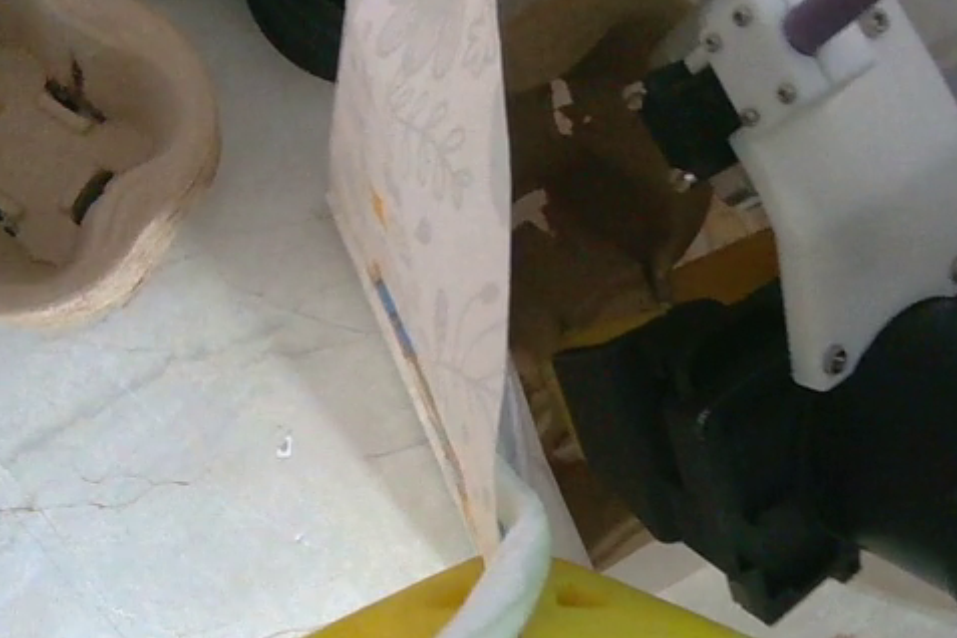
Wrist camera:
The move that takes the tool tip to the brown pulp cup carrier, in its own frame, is 15.7 cm left, 0.8 cm up and 19.8 cm forward.
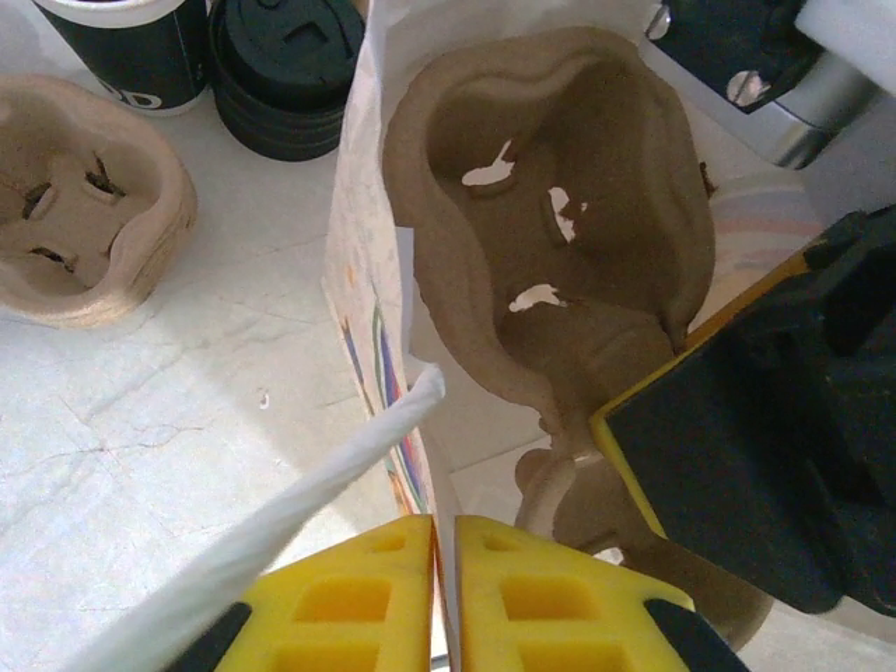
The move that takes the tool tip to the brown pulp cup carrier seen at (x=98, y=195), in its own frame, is 18.0 cm left, 1.4 cm up and 22.4 cm forward.
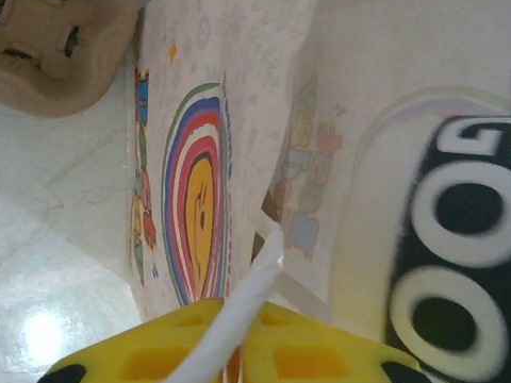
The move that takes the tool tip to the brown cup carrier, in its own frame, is 13.3 cm left, 4.6 cm up and 21.0 cm forward.
